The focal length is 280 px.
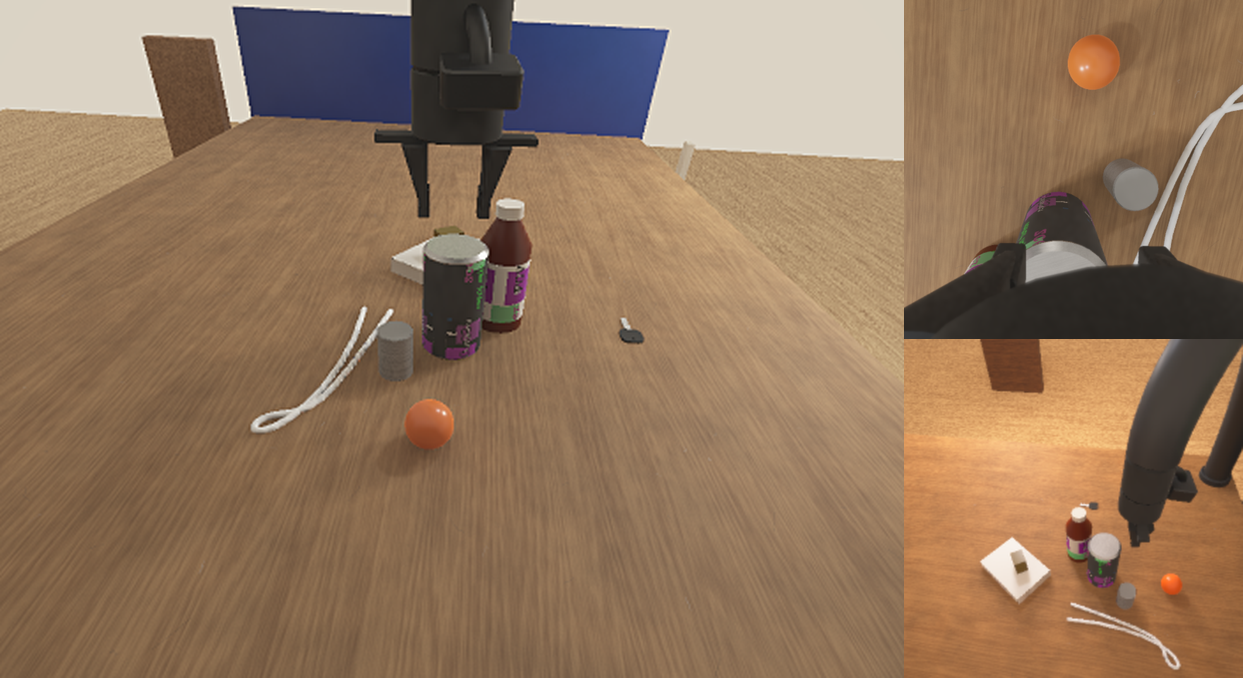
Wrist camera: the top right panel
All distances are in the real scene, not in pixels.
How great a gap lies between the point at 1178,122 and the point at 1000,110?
166 mm

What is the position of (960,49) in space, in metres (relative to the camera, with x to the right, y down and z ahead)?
(-0.102, -0.109, 0.249)

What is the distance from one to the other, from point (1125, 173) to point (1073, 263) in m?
0.091

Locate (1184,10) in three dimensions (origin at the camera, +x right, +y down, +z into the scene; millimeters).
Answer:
(96, -139, 255)

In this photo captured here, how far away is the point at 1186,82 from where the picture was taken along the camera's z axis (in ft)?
0.870

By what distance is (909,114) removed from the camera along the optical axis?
256mm

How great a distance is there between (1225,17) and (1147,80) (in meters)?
0.084

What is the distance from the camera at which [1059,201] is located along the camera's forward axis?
0.780 feet

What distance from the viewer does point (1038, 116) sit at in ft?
0.862

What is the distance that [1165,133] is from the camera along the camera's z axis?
0.892 ft

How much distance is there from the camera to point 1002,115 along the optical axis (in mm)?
261

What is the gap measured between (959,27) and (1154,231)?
26.6 centimetres

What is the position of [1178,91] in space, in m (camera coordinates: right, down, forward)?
(0.096, -0.071, 0.266)

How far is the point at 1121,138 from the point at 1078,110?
0.158 ft

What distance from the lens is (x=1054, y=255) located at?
157 mm

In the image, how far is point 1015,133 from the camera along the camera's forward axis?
0.264 metres

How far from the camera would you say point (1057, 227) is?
181 mm
